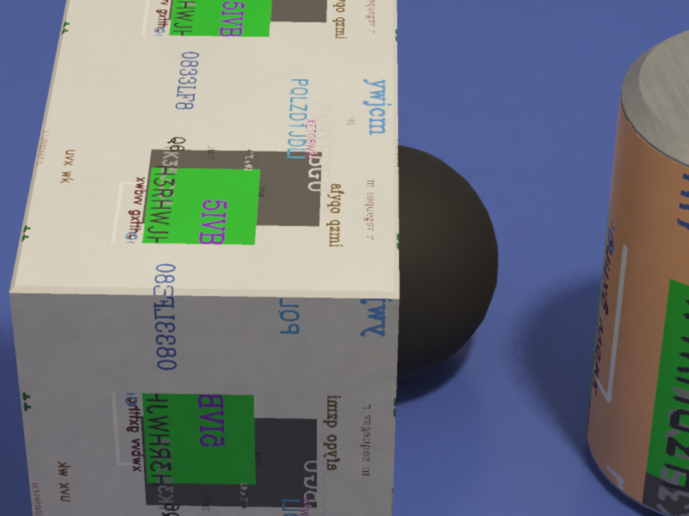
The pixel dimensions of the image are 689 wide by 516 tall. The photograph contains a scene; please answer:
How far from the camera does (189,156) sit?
0.393 m

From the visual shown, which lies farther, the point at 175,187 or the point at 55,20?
the point at 55,20

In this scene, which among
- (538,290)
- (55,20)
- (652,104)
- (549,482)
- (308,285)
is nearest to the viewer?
(308,285)

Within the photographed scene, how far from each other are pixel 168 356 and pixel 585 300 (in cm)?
33.8

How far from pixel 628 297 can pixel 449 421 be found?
85 millimetres

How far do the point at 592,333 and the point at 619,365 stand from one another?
0.080 m

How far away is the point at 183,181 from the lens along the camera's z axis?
0.387 meters

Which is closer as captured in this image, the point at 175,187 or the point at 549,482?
the point at 175,187

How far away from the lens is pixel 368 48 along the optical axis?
41.9cm

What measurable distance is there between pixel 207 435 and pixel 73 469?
0.079ft

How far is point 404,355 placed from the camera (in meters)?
0.636

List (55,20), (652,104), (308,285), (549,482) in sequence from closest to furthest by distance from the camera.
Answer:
(308,285), (652,104), (549,482), (55,20)

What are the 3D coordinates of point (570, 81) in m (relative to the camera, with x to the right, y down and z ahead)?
(0.076, -0.060, 0.786)

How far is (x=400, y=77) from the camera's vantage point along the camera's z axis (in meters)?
0.786

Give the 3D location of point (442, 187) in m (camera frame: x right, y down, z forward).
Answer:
(0.027, -0.019, 0.635)

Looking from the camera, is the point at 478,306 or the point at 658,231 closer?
the point at 658,231

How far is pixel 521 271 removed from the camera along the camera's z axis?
2.317 feet

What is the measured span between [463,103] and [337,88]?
0.369 metres

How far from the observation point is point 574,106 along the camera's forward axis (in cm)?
77.4

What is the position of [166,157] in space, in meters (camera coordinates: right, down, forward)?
(-0.030, -0.017, 0.392)

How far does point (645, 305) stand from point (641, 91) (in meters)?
0.055

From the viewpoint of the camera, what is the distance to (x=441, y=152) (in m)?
0.753

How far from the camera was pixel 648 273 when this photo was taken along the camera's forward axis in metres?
0.578
